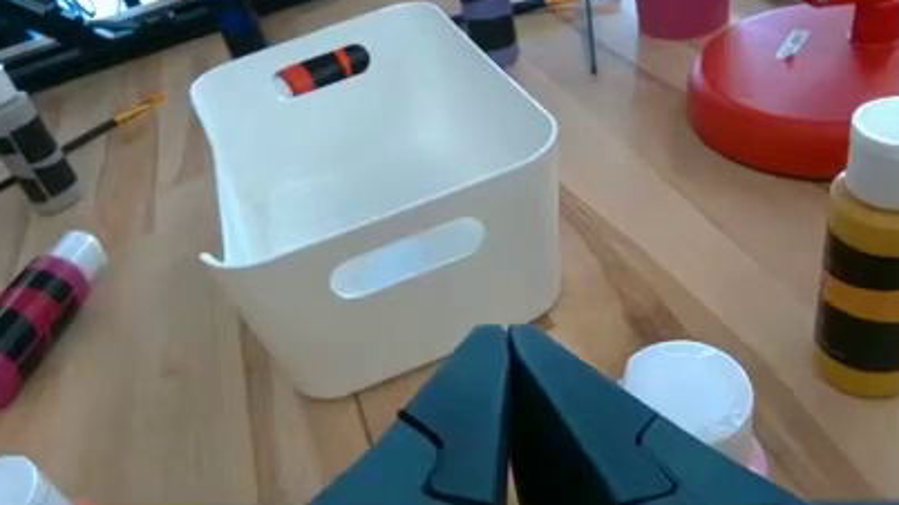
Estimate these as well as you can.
Tell me whether the jaws would still fall short of the orange bottle once pushed 16 centimetres along their axis. -> No.
lateral delta fingertips to the orange bottle
Tell me briefly. -> Measured left/right from the fingertips, the orange bottle sits 11.0 centimetres right.
